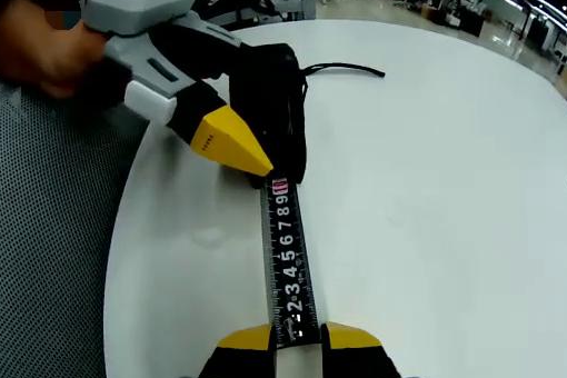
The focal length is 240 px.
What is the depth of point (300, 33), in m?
0.331
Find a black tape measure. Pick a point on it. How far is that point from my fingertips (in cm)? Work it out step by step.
Where the fingertips would meet: at (307, 319), depth: about 12.5 cm
Black tape measure: at (290, 294), depth: about 12.4 cm
Ahead = object depth - fingertip depth = 12.4 - 12.5 = -0.1 cm
Right of the fingertips: about -0.9 cm
Down from the fingertips: about -1.7 cm
Straight-line distance = sqrt(ahead^2 + right^2 + down^2) = sqrt((-0.1)^2 + (-0.9)^2 + (-1.7)^2) = 1.9 cm
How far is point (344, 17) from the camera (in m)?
2.272
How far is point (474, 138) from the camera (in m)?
0.201
